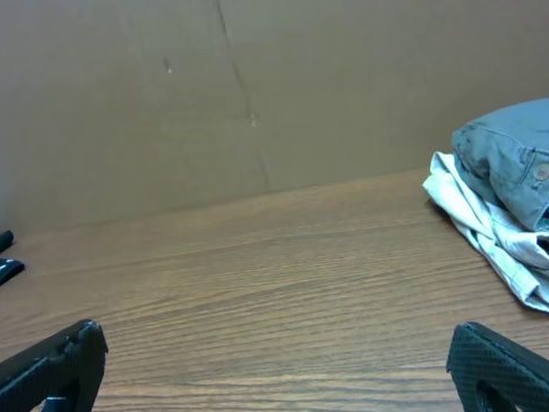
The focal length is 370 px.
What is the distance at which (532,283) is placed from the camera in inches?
11.56

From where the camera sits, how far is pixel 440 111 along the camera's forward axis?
555mm

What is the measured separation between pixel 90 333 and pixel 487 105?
61.0 centimetres

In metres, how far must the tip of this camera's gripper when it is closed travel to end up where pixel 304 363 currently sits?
0.240

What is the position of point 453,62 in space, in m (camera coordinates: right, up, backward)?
(0.254, 0.204, -0.521)

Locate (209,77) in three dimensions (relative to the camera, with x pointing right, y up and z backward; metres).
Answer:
(-0.097, 0.194, -0.558)

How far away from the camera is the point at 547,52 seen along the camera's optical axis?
1.653 feet

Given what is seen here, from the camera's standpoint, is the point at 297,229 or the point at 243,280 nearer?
the point at 243,280

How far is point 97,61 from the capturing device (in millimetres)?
557

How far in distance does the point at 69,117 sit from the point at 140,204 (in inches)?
7.25

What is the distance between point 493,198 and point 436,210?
0.339ft

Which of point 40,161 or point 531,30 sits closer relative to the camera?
point 531,30

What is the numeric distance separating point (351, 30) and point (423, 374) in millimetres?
438

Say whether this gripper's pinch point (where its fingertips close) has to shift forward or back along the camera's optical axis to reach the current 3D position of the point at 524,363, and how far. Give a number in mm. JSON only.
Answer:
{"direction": "back", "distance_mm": 26}

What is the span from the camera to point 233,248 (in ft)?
1.677

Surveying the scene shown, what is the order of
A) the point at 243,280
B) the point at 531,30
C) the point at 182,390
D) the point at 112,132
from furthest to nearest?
the point at 112,132 > the point at 531,30 > the point at 243,280 > the point at 182,390

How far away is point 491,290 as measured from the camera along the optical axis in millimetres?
336

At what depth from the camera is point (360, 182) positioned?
60.7 cm

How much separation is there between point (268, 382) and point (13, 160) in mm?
620

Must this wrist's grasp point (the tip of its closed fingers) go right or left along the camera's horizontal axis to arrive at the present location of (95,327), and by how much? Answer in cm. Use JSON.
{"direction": "left", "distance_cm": 4.5}

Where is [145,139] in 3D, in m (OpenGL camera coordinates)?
(-0.213, 0.111, -0.615)

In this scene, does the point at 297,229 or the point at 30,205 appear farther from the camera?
the point at 30,205

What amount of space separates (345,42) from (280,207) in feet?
0.853

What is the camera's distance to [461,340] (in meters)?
0.090

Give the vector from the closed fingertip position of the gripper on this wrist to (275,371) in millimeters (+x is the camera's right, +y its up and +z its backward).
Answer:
(0, -105, -218)

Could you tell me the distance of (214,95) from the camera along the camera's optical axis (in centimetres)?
57.0

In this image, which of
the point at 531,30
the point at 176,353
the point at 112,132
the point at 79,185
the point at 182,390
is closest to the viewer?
the point at 182,390
